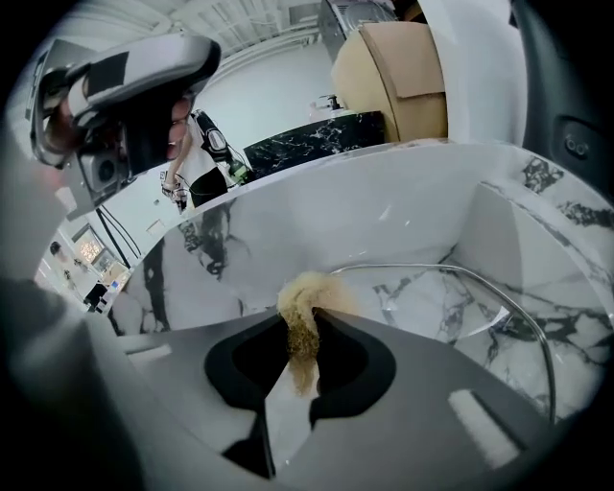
- Distance of the spot at pixel 258,125 relative to the marble sink seen at 318,220? (in m) Answer in a sentence.
- The actual distance between the marble sink seen at 318,220 and the spot at pixel 258,125 is close to 1.244 m.
- Check: the marble sink seen at 318,220 nearer than 0.2 m to camera? Answer yes or no.
- Yes.
- Distance from camera to the spot at pixel 396,221: does it exceed 0.05 m? Answer yes or no.
- Yes.
- Camera distance of the spot at pixel 435,242? (in m) Answer in a sentence.
- The photo places the spot at pixel 435,242 at a depth of 0.137 m.
- quick q: the spot at pixel 258,125 under 2 m from the cam? Answer yes or no.
- Yes.
